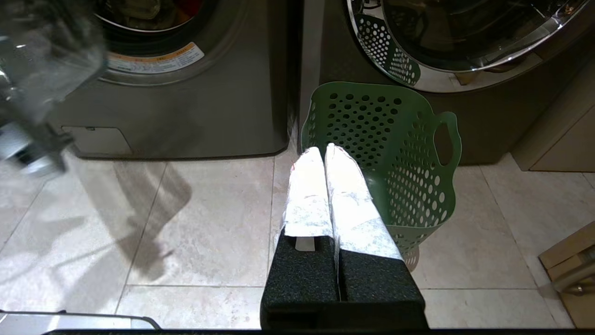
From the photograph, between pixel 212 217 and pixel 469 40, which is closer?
pixel 469 40

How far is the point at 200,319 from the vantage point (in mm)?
664

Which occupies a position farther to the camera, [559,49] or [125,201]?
[125,201]

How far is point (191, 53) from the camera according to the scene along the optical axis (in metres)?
0.68

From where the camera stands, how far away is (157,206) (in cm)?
84.5

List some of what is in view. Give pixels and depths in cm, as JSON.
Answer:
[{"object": "wooden cabinet", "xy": [559, 138], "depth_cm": 86.7}, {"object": "basket", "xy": [395, 152], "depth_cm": 82.8}, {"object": "cardboard box", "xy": [573, 261], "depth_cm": 68.5}]

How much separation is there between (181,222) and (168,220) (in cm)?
3.5

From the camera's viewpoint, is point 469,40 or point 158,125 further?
point 158,125

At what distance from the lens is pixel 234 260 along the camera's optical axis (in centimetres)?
75.3

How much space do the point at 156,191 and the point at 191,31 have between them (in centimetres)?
46.6

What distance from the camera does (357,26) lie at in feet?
2.02

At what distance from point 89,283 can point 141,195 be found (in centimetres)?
25.3

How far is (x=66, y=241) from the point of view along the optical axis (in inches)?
30.46

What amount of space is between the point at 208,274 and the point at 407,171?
0.55 metres

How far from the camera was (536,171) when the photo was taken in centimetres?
97.6

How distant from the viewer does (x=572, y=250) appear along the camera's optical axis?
689 mm

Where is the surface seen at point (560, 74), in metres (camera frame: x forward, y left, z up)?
(0.717, -0.629, 0.223)

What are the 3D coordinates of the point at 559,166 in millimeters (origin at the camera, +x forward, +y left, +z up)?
(953, -833, 2)
